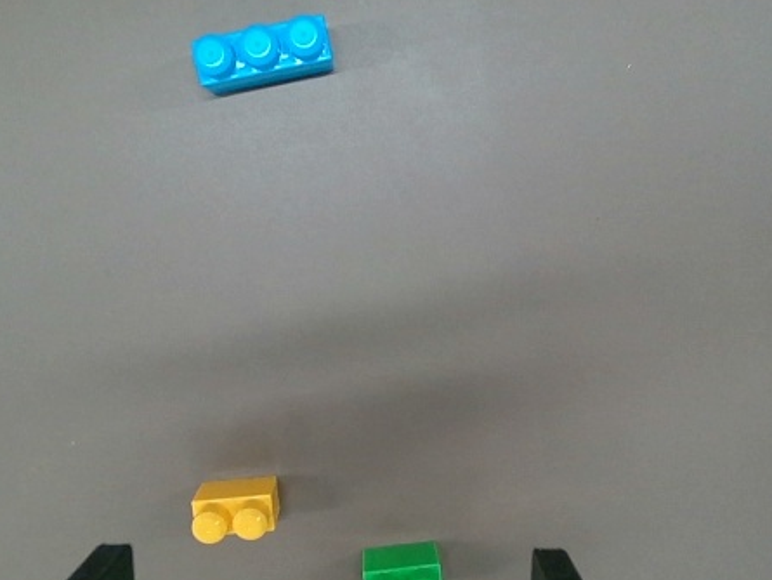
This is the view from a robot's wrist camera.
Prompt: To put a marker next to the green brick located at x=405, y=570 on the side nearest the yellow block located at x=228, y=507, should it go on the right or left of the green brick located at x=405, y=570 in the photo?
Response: Left

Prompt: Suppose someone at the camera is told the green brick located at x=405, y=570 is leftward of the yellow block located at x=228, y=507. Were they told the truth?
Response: No

